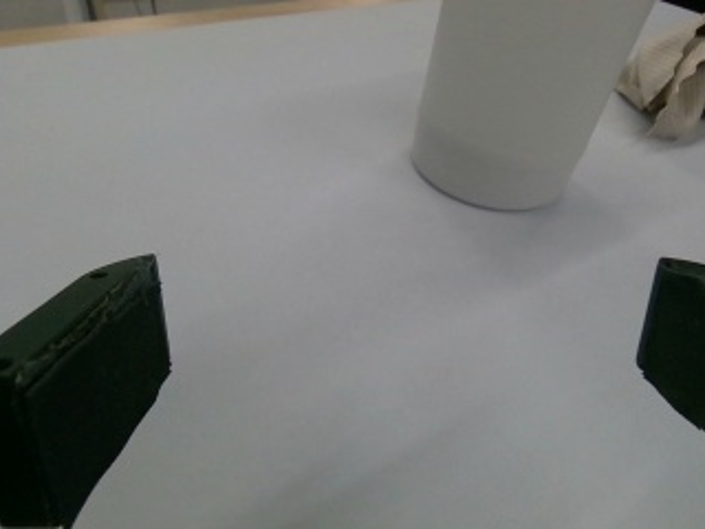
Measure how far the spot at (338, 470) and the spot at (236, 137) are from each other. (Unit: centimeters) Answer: 18.6 centimeters
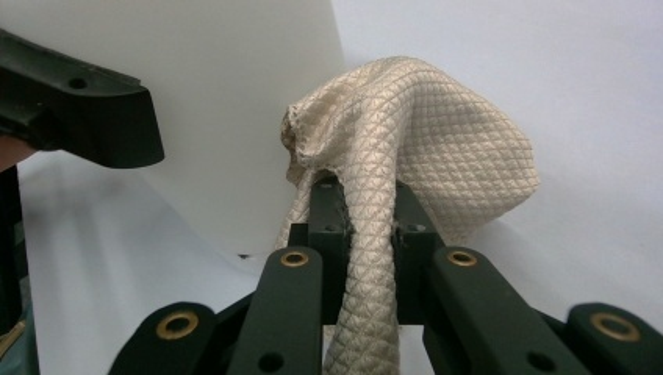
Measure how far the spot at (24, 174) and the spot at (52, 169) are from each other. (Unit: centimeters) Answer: 2.7 centimeters
